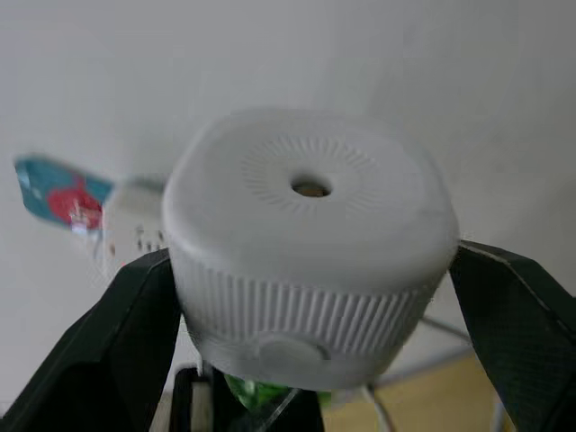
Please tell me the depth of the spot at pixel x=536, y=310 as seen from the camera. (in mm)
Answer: roughly 65 mm
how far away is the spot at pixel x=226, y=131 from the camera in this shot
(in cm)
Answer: roughly 8.5 cm
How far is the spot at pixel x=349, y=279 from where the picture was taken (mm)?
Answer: roughly 61 mm
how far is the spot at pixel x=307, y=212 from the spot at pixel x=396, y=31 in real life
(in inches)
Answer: roughly 5.0 in
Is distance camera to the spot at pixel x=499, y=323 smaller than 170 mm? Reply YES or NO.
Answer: YES
